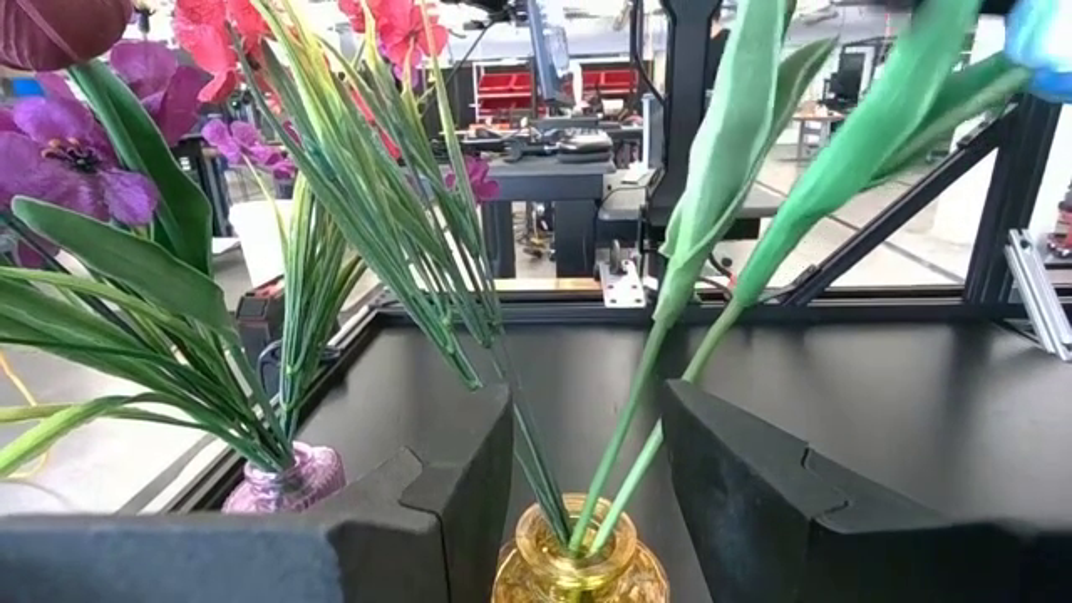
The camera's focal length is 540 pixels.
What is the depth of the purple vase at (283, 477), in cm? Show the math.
True size ≈ 5.1 cm
Edges: (245, 477), (344, 477)
Size in the image = 344 - 245 = 99 px
Depth = focal length × true size / size in the image = 540 × 5.1 / 99 = 27.8 cm
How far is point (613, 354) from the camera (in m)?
0.576
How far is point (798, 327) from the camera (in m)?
0.625
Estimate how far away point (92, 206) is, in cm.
14.6
